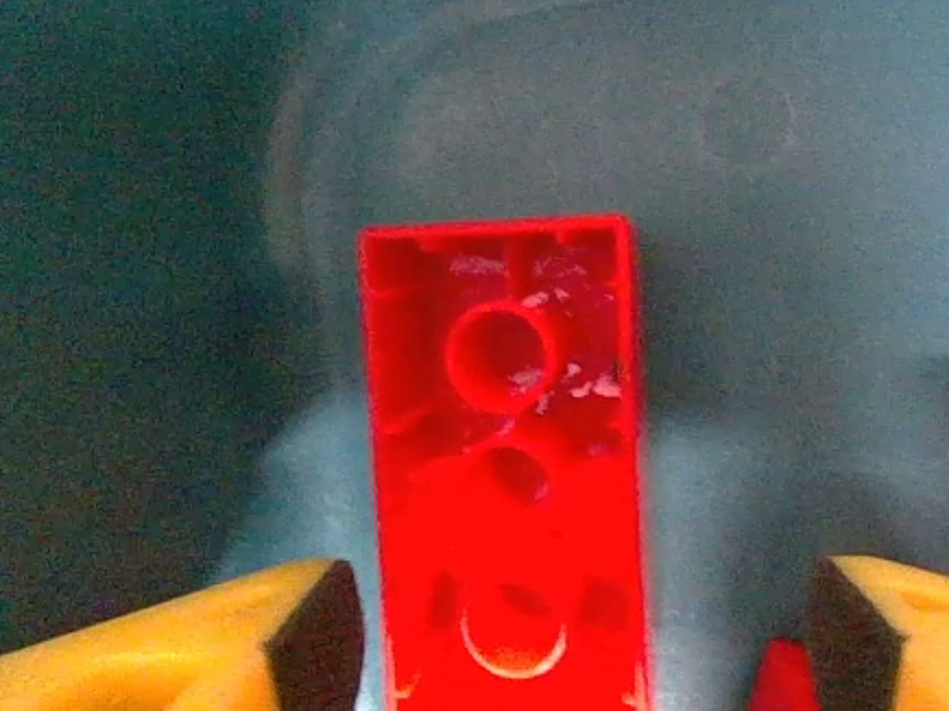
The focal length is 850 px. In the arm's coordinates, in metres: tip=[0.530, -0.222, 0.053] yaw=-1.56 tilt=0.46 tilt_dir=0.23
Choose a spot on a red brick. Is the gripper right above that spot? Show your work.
Red brick: pixel (507, 485)
Where the gripper would land: (591, 570)
Gap right in the image ≈ -0.011 m
Gap up in the image ≈ 0.009 m
Image right, in the arm's axes = (cos(yaw), sin(yaw)) = (cos(-1.56), sin(-1.56)) = (0.011, -1.000)
Image up, in the arm's axes = (-sin(yaw), cos(yaw)) = (1.000, 0.011)
Move = gap right × image right + gap up × image up = -0.011 × (0.011, -1.000) + 0.009 × (1.000, 0.011) = (0.009, 0.011) m
Target = tip + move = (0.530, -0.222) + (0.009, 0.011) = (0.539, -0.211) m
Length of the move = √(0.009² + 0.011²) = 0.014 m
Lined up (within 0.02 m)? 0.014 < 0.02, so yes
